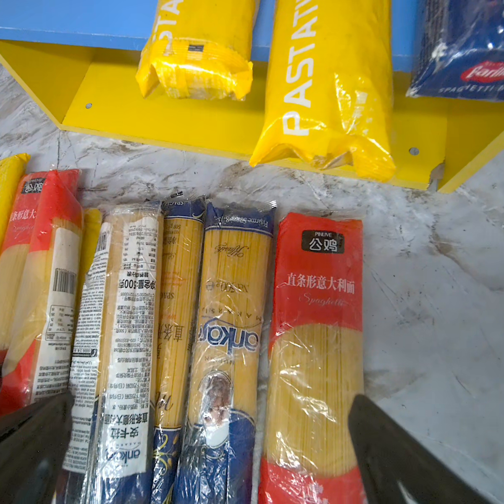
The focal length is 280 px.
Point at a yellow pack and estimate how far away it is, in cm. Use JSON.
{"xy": [330, 74], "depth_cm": 15.4}
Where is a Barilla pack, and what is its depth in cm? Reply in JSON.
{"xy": [495, 49], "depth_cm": 14.3}
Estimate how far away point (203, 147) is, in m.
0.362
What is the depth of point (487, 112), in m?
0.246
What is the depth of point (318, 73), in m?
0.156
